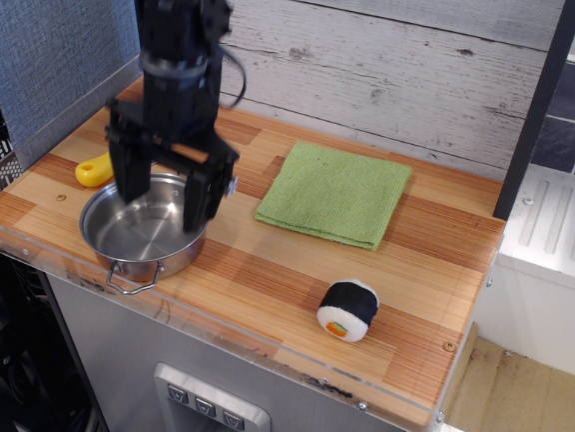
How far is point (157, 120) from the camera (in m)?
0.375
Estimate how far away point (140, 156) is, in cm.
40.8
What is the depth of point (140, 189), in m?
0.435
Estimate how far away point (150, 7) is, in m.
0.335
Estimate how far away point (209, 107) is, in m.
0.392
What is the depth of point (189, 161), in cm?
39.1
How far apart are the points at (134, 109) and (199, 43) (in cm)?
7.4
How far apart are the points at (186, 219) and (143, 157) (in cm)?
5.1
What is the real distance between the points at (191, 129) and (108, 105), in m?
0.061
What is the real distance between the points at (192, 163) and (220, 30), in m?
0.083
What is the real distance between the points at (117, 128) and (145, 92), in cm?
4.7
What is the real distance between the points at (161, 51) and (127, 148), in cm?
7.8
